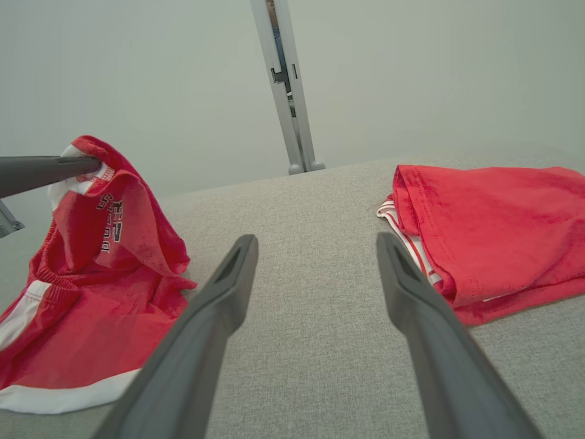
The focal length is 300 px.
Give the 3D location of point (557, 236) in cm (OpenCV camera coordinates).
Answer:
(21.9, 1.4, 23.4)

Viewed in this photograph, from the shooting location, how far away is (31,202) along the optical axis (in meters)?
0.992

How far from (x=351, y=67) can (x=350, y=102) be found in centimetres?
8.3

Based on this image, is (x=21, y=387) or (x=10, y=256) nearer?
(x=21, y=387)

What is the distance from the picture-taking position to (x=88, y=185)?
8.98 inches

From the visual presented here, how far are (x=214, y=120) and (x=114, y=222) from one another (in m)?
0.651

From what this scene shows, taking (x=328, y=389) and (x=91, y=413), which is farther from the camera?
(x=91, y=413)

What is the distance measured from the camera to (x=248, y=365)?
0.237 metres

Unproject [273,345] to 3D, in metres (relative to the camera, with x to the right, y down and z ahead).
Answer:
(-0.015, 0.102, 0.245)

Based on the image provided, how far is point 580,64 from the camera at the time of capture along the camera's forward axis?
67.8 cm

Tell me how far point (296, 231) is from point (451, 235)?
0.546ft

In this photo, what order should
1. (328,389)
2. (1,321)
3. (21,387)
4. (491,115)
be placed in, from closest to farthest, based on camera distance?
(328,389)
(21,387)
(1,321)
(491,115)

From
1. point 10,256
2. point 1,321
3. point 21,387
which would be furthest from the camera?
point 10,256

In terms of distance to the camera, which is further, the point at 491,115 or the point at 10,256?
the point at 491,115

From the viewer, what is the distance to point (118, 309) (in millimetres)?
272

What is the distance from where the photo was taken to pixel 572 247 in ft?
0.758

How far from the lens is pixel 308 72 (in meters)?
0.758

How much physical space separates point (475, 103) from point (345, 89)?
346mm

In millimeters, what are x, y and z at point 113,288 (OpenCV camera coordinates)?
(-171, 66, 293)

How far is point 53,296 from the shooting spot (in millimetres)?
299

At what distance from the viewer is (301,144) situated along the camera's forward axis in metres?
0.869

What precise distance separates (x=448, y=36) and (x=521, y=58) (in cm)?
19.6

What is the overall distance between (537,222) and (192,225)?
0.396 meters
